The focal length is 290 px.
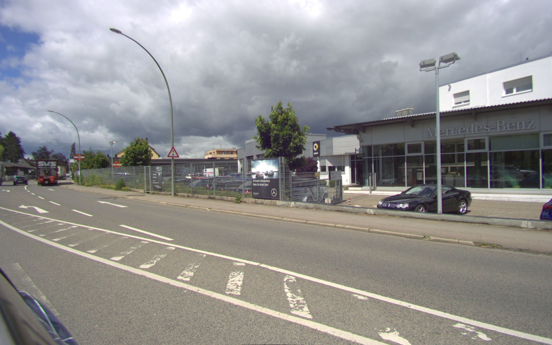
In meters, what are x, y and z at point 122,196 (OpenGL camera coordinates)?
(-11.30, -1.82, -21.70)

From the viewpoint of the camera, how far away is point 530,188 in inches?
651

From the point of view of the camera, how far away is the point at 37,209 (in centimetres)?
1349

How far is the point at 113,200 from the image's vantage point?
18720 mm

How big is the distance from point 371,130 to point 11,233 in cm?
2109

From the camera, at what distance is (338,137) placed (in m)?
28.5

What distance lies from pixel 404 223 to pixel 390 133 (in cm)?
1466

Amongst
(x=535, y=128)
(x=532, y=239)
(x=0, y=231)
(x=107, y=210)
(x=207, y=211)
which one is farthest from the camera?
(x=535, y=128)

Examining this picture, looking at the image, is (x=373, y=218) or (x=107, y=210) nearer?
(x=373, y=218)

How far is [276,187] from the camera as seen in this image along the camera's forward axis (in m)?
12.7

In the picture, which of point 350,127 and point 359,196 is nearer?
point 359,196

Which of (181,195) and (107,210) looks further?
(181,195)

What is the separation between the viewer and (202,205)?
13.9 metres

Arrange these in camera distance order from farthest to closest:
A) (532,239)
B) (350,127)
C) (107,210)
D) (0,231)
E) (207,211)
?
(350,127) > (107,210) > (207,211) > (0,231) > (532,239)

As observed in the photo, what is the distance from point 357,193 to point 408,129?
5.76 m

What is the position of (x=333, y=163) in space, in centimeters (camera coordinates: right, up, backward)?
(640, 77, -2960)

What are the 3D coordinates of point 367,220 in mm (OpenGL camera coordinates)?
(2940, -1472, -8815)

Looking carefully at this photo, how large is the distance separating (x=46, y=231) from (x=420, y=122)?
2102 centimetres

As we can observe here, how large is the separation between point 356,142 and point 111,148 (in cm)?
2671

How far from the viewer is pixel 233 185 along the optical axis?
1493 cm

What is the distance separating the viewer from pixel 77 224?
29.6 ft

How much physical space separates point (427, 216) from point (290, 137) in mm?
7749

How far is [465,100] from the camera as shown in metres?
29.7
